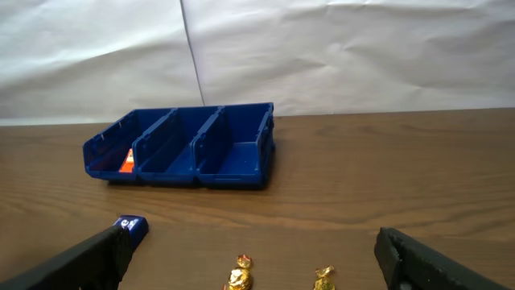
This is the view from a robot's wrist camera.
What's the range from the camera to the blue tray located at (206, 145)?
around 40.7 centimetres
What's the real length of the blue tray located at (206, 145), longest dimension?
around 31.0 centimetres
